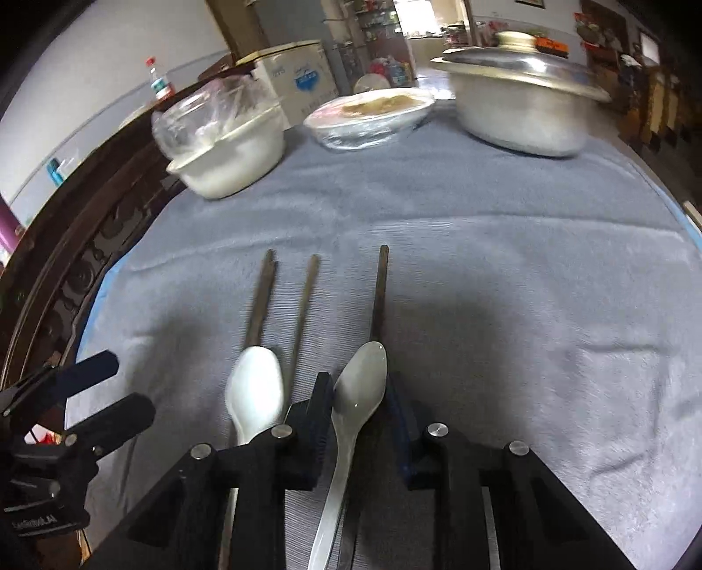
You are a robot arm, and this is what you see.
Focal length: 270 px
[request] Report the depth value at the spot at pixel <350, 354>.
A. 6.7 centimeters
B. 14.2 centimeters
[reply] B
[request] Report the depth value at the spot at pixel <165, 419>.
A. 23.5 centimeters
B. 14.8 centimeters
[reply] B
[request] Report the depth value at the spot at pixel <380, 519>.
A. 13.7 centimeters
B. 9.3 centimeters
C. 20.4 centimeters
D. 6.3 centimeters
[reply] B
[request] Report the depth value at the spot at pixel <238, 379>.
A. 20.8 centimeters
B. 14.4 centimeters
[reply] B
[request] Report the depth value at the spot at pixel <421, 288>.
A. 15.3 centimeters
B. 30.2 centimeters
[reply] A
[request] Report the depth value at the spot at pixel <234, 324>.
A. 12.0 centimeters
B. 17.7 centimeters
[reply] B
[request] Estimate the camera's range to the spot at pixel <383, 198>.
A. 21.0 centimeters
B. 14.0 centimeters
[reply] A
[request] Based on this photo, what's the distance between the spot at pixel <238, 379> and the spot at pixel <350, 354>?
A. 4.1 centimeters
B. 6.8 centimeters
[reply] B
